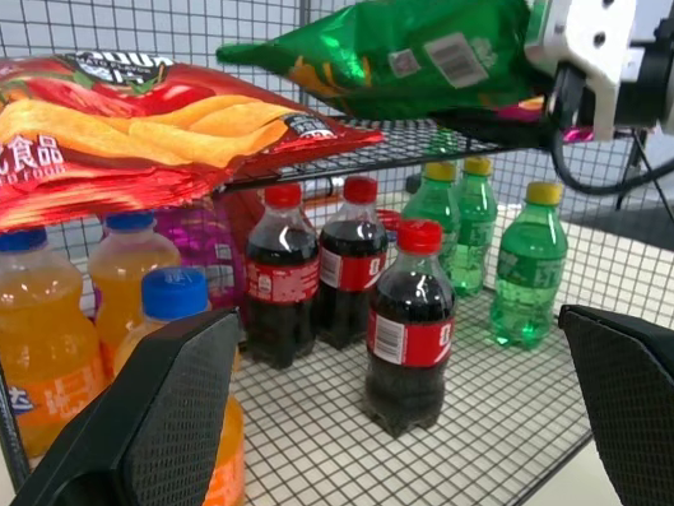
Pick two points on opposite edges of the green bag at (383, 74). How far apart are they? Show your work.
Real span: about 7.4 cm
Endpoints: (372, 0), (391, 119)
Span in pixels = sqrt((391 - 372)^2 + (119 - 0)^2) = 121 px
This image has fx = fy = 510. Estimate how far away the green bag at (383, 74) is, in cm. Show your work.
Distance from the camera = focal length * real span / span in pixels = 510 * 7.4 / 121 = 31.2 cm
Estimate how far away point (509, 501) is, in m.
0.315
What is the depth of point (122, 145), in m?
0.164
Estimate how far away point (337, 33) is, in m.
0.306
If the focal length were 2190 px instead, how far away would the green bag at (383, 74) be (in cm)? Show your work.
Distance from the camera = focal length * real span / span in pixels = 2190 * 7.4 / 121 = 133.9 cm
